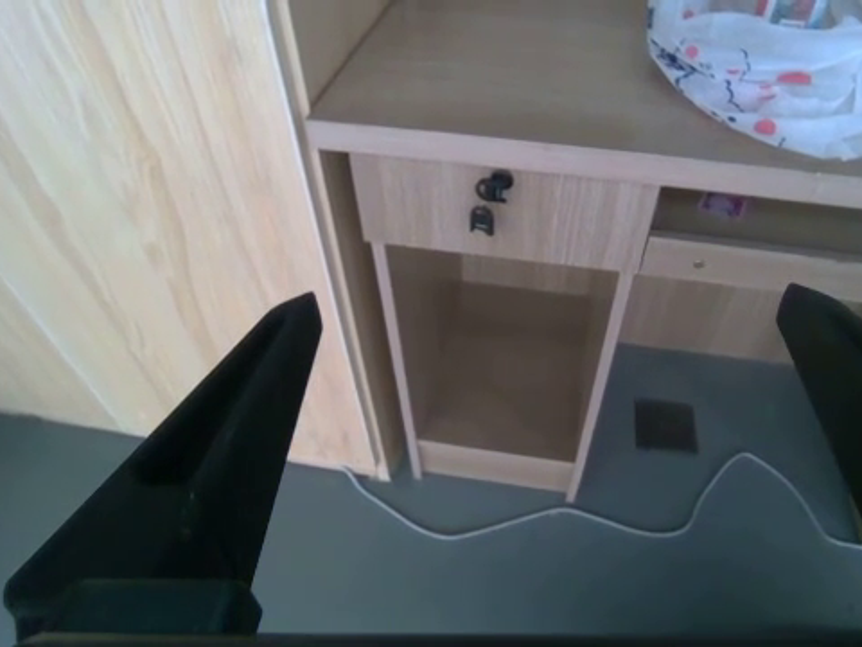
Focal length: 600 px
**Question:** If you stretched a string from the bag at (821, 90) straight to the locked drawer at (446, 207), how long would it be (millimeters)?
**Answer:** 340 millimeters

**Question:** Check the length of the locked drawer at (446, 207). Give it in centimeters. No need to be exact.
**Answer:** 28 centimeters

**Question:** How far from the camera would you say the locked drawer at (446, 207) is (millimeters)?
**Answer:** 579 millimeters

